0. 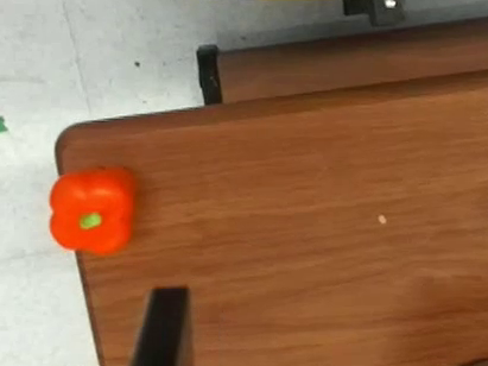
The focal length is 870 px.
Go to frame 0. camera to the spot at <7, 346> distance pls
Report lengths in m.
1.394
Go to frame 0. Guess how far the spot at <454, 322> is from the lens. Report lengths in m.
0.554
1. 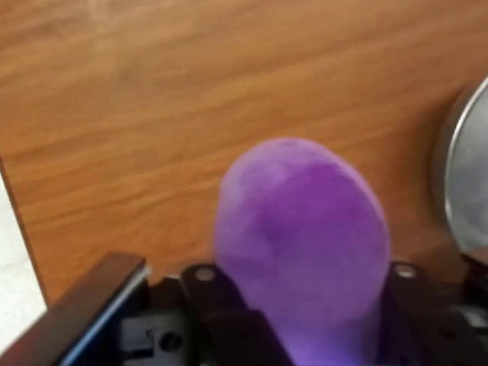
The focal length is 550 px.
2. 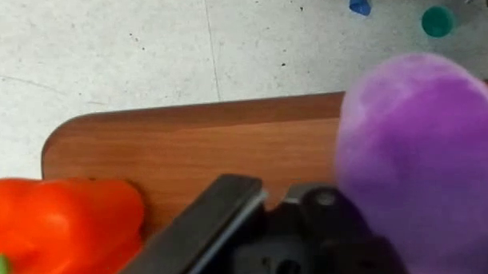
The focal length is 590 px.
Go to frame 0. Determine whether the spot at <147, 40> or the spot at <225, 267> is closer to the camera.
spot at <225, 267>
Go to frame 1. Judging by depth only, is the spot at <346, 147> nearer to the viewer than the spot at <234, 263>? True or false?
false
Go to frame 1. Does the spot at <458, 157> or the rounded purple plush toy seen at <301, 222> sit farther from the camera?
spot at <458, 157>
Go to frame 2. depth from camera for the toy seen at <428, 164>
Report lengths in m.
0.130
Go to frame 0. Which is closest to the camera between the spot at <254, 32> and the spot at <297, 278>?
spot at <297, 278>
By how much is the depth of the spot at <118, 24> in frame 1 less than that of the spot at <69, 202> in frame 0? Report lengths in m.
0.208
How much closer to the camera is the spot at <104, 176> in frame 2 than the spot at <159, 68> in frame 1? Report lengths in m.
0.040
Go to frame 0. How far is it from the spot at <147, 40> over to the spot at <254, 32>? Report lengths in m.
0.151
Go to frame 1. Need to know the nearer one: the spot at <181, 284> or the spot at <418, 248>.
spot at <181, 284>
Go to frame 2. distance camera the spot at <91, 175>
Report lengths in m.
0.236
